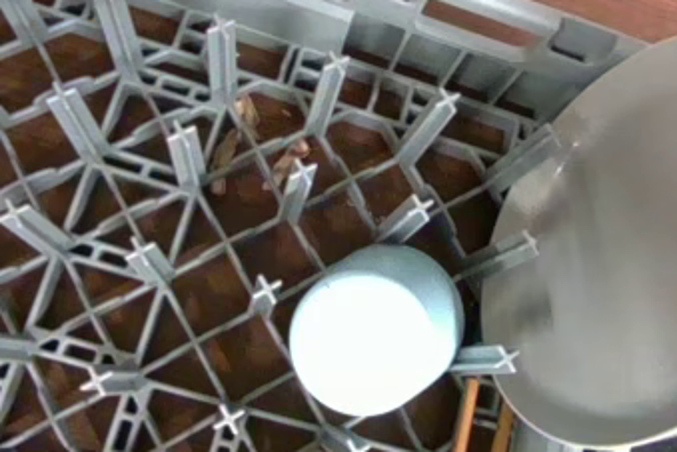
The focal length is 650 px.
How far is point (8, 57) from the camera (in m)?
0.359
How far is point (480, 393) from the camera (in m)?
0.358
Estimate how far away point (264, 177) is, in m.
0.369
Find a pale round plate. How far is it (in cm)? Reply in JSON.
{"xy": [672, 261], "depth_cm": 27.1}
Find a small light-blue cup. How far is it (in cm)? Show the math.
Pixel: (376, 325)
Endpoints: (325, 275), (427, 388)
Span in pixels = √((427 − 325)² + (388 − 275)²) = 152 px
True span ≈ 6.0 cm
Distance = focal length × true span / span in pixels = 650 × 6.0 / 152 = 25.7 cm
